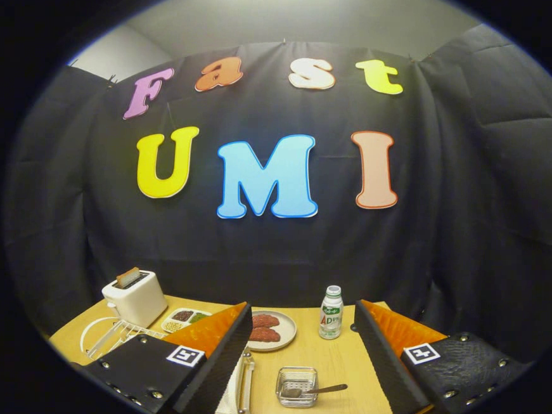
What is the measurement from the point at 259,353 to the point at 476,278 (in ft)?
2.472

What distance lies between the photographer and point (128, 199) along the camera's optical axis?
2.337ft

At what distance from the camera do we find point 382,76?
613mm

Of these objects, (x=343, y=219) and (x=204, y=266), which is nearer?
(x=343, y=219)

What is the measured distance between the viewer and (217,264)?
69.4cm

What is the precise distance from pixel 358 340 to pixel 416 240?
0.474 meters

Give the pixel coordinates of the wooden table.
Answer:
(336,366)

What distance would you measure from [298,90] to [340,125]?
220 millimetres

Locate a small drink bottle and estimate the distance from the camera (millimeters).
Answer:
(331, 312), 433 millimeters

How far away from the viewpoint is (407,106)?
60.9cm

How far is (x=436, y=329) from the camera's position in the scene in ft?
1.679

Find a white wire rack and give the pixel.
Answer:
[109,338]

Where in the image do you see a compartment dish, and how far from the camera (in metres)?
[184, 317], 0.555 metres

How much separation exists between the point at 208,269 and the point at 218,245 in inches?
4.58

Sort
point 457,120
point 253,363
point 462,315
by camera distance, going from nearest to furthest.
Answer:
point 253,363 < point 462,315 < point 457,120

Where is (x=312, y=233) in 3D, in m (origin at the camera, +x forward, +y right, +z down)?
(0.654, 0.115, 0.098)

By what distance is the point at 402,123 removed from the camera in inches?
24.16

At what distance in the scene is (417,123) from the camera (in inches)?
23.99

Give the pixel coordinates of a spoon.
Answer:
(324, 389)

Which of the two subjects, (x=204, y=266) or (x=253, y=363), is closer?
(x=253, y=363)

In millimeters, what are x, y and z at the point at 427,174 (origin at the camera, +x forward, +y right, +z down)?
(619, 557, -157)

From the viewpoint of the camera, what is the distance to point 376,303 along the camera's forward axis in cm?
63.8

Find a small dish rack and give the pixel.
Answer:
(245, 385)
